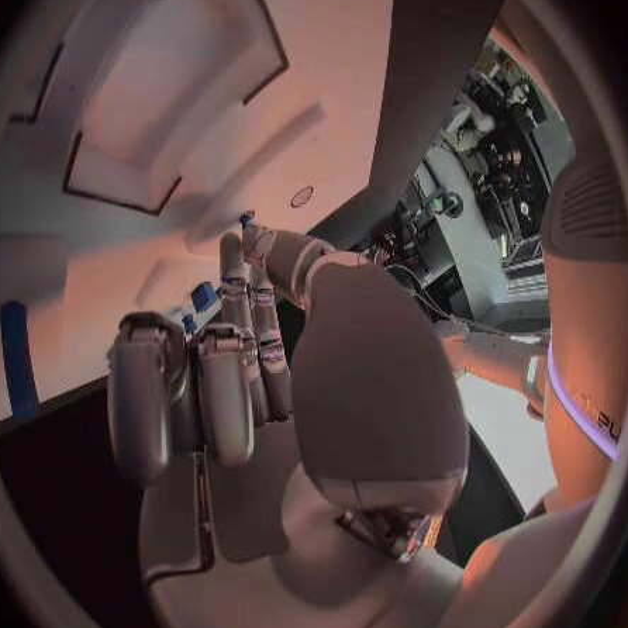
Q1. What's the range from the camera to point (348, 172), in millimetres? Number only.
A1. 171

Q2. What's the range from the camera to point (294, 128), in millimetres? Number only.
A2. 87

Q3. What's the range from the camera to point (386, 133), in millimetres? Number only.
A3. 143

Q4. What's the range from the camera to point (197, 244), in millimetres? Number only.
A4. 118

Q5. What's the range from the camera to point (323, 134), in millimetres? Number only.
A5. 105

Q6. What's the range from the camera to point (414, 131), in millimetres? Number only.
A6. 167

